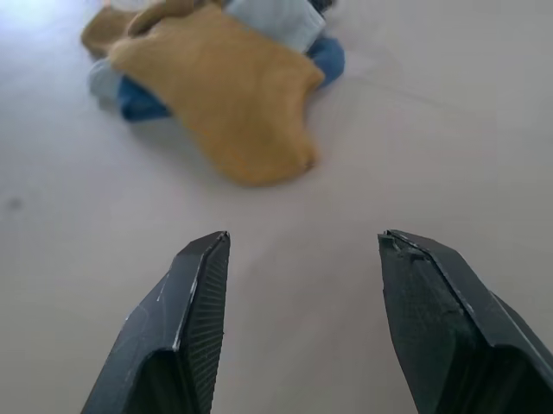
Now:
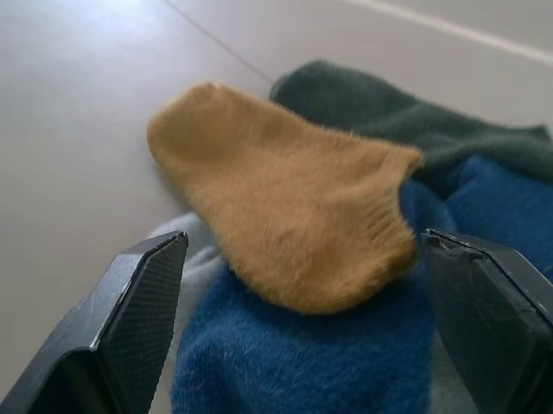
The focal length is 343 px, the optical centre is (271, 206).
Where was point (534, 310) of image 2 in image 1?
on the gripper
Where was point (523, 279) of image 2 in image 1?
on the gripper
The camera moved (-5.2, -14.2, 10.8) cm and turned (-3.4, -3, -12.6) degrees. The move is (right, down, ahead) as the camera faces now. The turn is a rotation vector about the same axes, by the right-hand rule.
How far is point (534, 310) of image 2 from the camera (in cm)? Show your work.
In image 1: it moves with the camera, so can't triangulate
Depth ≈ 6.1 cm
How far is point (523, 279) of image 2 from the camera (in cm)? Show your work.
In image 1: it moves with the camera, so can't triangulate
Depth ≈ 6.7 cm
